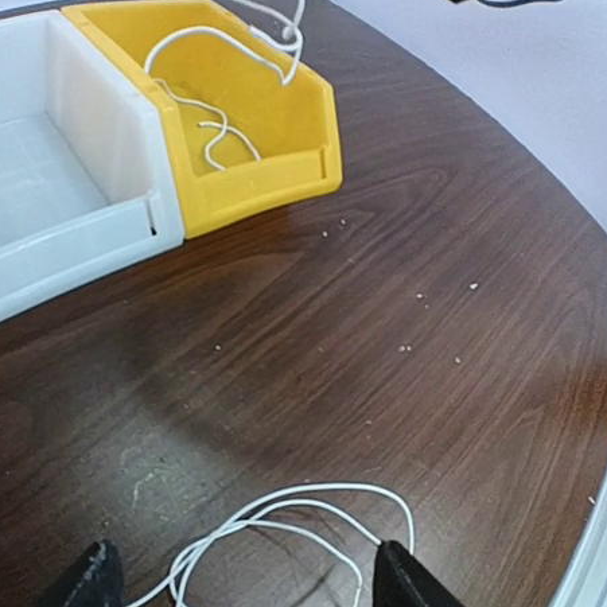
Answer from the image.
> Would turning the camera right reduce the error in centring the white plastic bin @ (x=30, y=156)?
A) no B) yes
A
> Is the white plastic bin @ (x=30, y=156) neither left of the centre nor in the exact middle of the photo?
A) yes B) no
B
